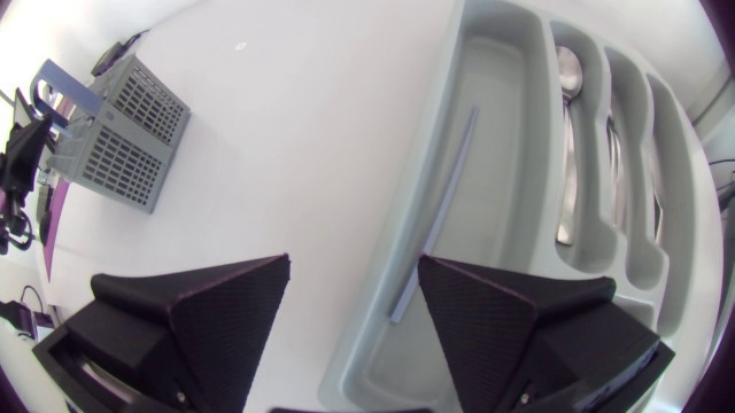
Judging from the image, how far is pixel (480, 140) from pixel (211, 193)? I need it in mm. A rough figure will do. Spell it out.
two hundred forty-one millimetres
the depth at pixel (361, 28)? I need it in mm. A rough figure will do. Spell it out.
two hundred sixty-two millimetres
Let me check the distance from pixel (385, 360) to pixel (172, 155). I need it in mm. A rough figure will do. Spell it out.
three hundred two millimetres
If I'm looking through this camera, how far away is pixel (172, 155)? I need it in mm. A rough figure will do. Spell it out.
two hundred fifty-one millimetres
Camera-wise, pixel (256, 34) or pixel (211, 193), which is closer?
pixel (211, 193)
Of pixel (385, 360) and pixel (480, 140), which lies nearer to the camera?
pixel (385, 360)
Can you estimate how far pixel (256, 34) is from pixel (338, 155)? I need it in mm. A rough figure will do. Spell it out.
two hundred sixty millimetres
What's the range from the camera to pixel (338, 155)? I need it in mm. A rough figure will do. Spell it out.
two hundred six millimetres
